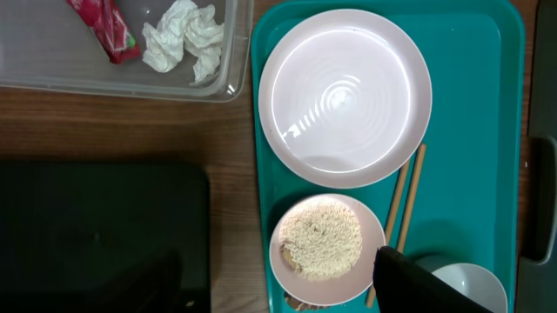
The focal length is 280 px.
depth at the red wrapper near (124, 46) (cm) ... 27.0
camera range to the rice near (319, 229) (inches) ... 12.5
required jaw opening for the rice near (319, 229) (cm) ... 8.4
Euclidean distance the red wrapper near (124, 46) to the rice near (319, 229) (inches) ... 10.8
